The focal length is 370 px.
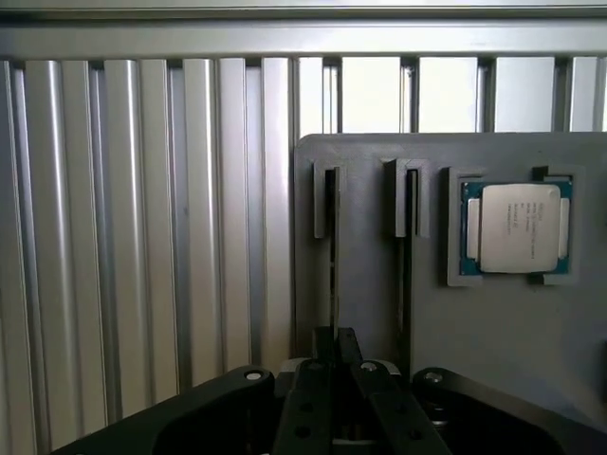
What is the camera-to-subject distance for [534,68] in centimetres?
19.0

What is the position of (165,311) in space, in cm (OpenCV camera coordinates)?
(-7.3, 4.3, 19.9)

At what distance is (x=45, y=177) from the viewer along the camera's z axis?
194 mm

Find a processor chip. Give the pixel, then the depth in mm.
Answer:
(518, 227), 176 mm

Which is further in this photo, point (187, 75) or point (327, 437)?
point (187, 75)

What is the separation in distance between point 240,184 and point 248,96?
46mm

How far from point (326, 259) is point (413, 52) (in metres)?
0.12

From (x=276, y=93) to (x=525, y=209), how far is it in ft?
0.44

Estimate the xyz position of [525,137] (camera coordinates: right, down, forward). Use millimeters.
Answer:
(112, -47, 186)

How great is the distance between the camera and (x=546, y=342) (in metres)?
0.19

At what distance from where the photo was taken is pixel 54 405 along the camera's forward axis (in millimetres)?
203

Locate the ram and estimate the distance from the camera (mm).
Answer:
(331, 247), 184 mm

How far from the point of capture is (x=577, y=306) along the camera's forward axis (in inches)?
7.57

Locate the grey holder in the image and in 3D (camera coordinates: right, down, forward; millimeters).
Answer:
[493, 331], at (100, 52, 193)

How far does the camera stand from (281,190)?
194 mm

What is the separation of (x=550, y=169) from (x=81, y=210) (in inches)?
9.33

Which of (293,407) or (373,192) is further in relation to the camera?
(373,192)

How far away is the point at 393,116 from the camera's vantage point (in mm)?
192

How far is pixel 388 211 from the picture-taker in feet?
0.59

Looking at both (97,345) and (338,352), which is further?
(97,345)
